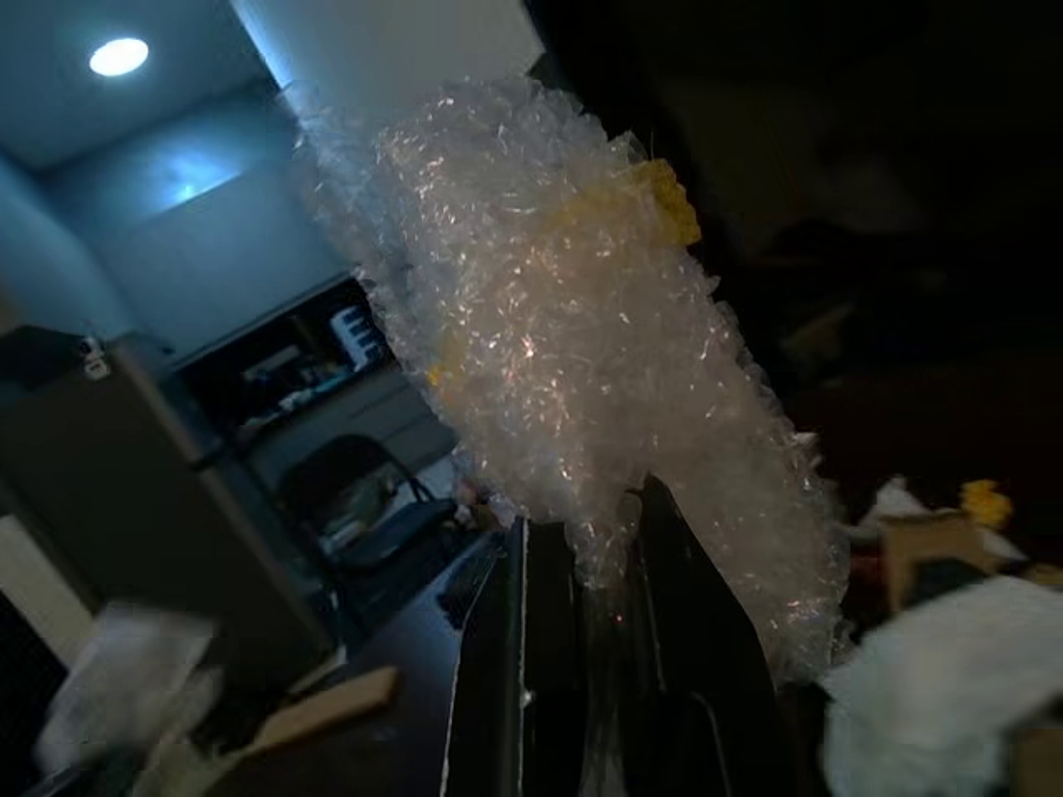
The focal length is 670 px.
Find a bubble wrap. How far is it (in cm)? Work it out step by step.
Location: (515, 239)
Opposite edges: (460, 438), (709, 299)
Apparent size = sqrt((709 - 460)**2 + (438 - 299)**2) = 285 px
True size ~ 5.0 cm
Distance = focal length * true size / apparent size = 670 * 5.0 / 285 = 11.8 cm
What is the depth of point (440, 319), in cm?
11.2
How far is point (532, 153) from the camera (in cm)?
12.0
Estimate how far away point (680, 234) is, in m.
0.121
